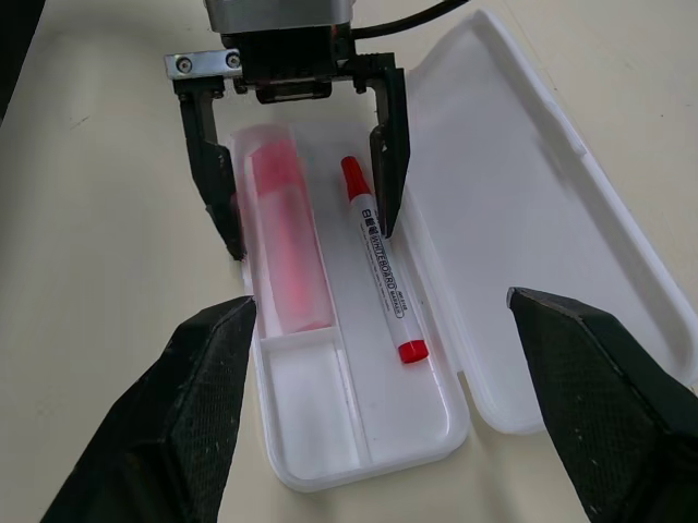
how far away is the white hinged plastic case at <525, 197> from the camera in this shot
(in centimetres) approx. 18.4 centimetres
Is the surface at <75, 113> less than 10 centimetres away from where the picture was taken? no
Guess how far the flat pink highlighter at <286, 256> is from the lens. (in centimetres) approx. 21.7 centimetres
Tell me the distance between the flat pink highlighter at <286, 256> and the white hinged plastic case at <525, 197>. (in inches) approx. 4.5 inches
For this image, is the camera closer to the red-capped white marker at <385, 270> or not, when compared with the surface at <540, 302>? no
